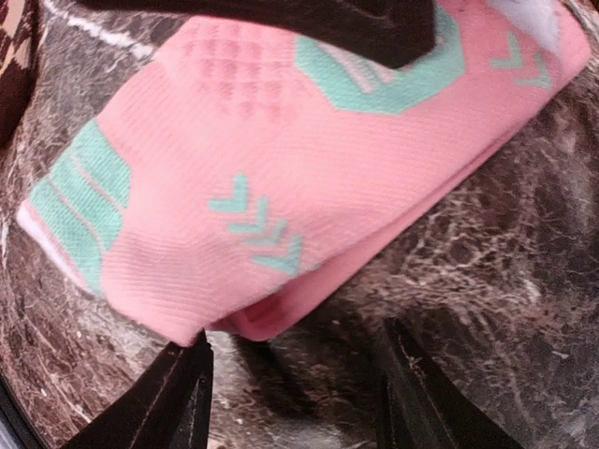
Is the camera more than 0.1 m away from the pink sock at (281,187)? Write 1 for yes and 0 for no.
0
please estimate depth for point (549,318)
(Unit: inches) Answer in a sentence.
Along the camera's viewing axis, point (549,318) is 3.1 in out.
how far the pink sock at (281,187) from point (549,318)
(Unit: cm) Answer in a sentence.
The real-world distance between the pink sock at (281,187) and point (549,318) is approximately 9.7 cm.
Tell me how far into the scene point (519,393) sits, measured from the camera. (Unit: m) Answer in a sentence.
The distance from the camera to point (519,393) is 0.081 m.
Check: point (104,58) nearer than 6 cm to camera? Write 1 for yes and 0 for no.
0
